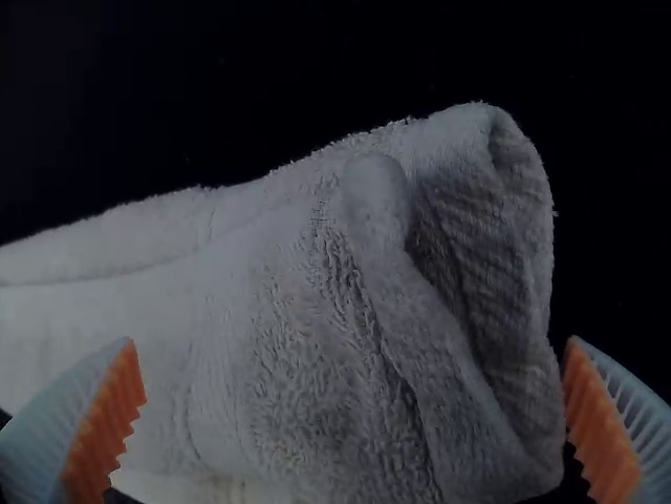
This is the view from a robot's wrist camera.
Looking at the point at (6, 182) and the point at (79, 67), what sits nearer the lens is the point at (79, 67).
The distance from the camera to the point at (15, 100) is 33.4 cm.
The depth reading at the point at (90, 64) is 28.6 cm.
